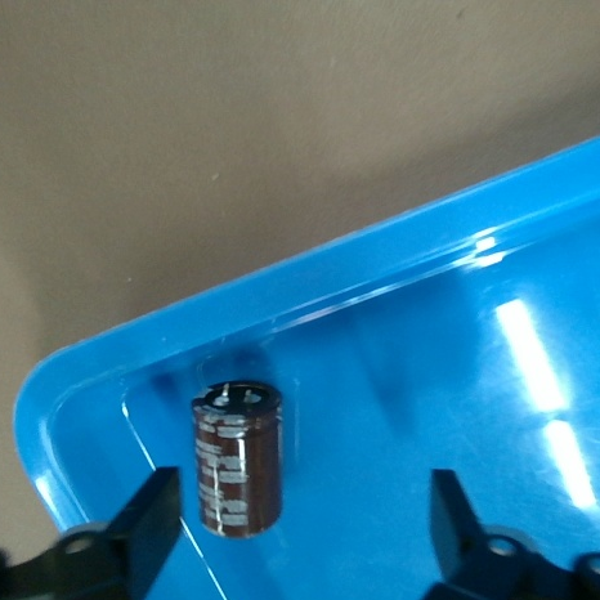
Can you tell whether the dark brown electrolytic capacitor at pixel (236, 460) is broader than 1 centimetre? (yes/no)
yes
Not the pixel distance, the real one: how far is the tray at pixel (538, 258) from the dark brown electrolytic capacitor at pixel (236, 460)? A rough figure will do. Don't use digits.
eleven centimetres
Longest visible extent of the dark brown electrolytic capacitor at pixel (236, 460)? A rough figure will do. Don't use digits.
five centimetres
